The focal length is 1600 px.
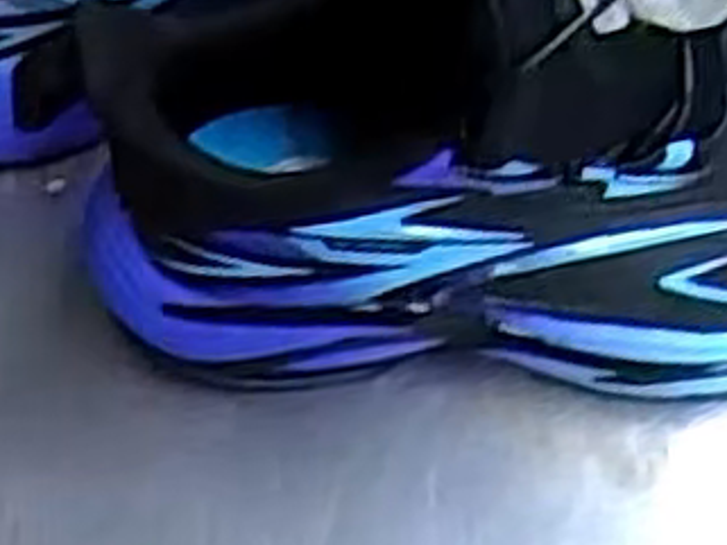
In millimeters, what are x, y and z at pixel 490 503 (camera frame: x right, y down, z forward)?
(28, 52, 363)

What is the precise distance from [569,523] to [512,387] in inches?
1.39

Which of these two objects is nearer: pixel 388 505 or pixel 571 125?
pixel 571 125

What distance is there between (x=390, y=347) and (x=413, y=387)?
0.074 feet

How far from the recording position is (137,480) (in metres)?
0.368

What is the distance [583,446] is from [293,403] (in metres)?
0.068

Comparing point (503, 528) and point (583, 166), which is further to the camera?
point (503, 528)

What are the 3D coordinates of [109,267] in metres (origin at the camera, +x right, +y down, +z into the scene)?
(-0.058, -0.001, 0.359)

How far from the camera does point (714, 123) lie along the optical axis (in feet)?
1.079

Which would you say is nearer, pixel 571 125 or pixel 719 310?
pixel 571 125

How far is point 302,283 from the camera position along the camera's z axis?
343 mm

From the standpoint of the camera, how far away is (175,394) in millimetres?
379

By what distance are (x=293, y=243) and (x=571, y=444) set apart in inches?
3.36

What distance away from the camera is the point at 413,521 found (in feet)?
1.187

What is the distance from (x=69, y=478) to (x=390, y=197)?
10.8 centimetres

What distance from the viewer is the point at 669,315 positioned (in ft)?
1.152

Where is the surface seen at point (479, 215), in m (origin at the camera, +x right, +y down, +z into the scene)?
(0.024, -0.012, 0.331)

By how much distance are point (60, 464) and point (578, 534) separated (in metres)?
0.120

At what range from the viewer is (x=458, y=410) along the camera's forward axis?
376mm

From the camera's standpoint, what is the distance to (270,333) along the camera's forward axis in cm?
35.6

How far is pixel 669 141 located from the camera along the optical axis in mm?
323
